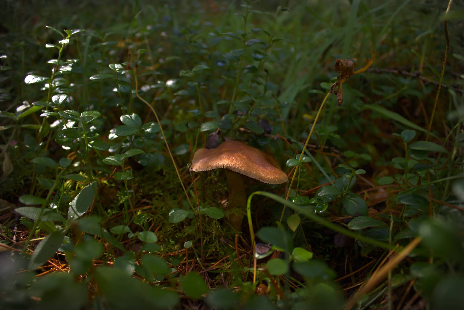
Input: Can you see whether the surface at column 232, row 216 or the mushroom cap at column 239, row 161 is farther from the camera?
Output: surface at column 232, row 216
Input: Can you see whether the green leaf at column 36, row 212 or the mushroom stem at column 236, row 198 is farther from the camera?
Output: mushroom stem
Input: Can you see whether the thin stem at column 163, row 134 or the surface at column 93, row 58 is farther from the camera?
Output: surface at column 93, row 58
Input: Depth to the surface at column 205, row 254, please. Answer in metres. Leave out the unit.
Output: 0.253
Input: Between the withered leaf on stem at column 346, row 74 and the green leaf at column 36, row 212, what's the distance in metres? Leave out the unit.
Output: 0.215
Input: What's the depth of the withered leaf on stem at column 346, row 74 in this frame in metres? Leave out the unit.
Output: 0.223
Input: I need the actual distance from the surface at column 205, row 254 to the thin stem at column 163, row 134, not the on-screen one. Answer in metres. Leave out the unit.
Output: 0.100
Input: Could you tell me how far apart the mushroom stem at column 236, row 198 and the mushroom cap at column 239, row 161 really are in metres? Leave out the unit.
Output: 0.051
